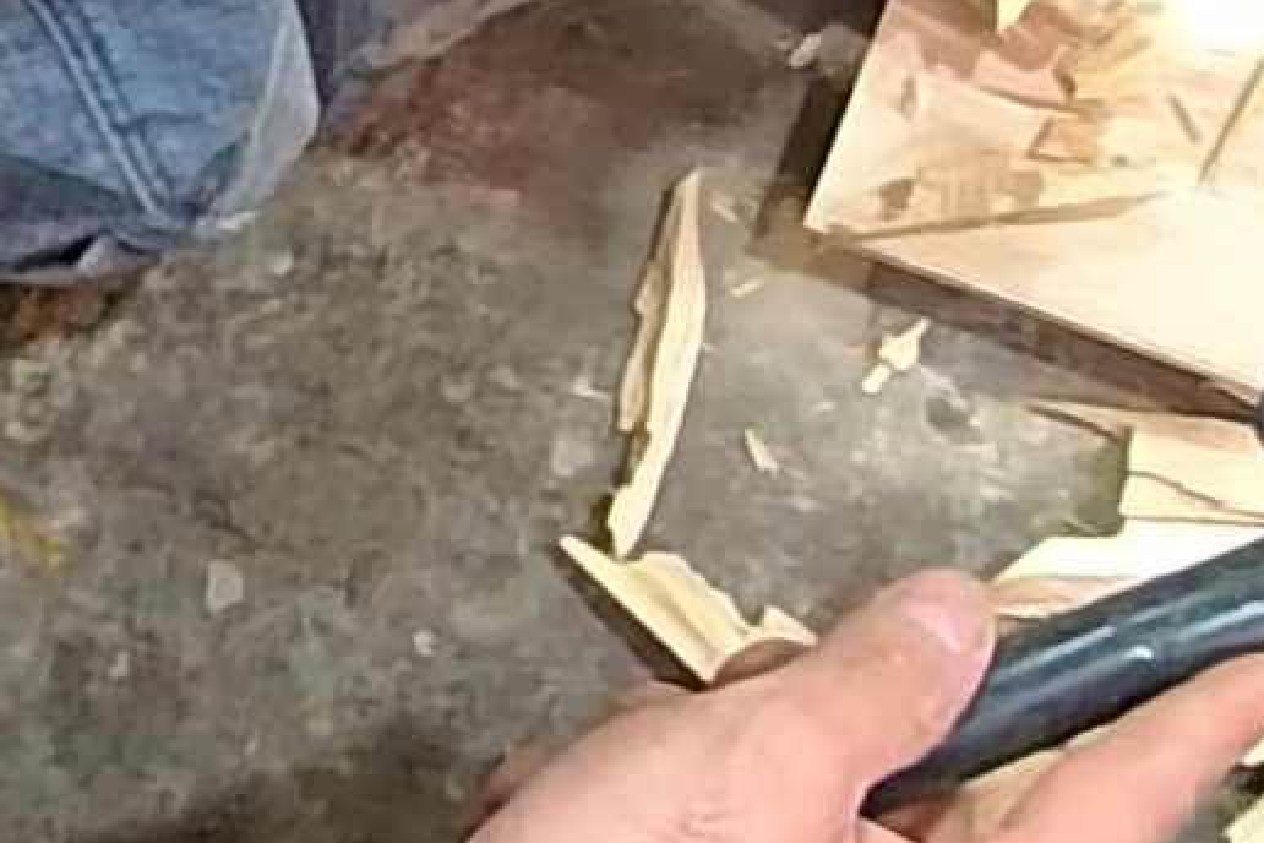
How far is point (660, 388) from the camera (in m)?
0.516
